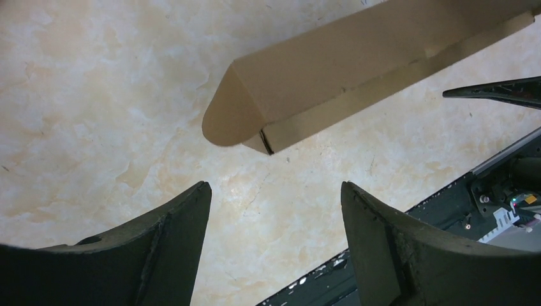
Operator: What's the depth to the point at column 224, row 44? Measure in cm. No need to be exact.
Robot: 35 centimetres
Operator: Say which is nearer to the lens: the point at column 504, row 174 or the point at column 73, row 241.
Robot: the point at column 73, row 241
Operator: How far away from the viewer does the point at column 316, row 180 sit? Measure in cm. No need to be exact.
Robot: 40 centimetres
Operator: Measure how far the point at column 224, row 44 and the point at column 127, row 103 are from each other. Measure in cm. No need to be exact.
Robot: 14 centimetres
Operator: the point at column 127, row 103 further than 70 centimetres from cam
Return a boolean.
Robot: false
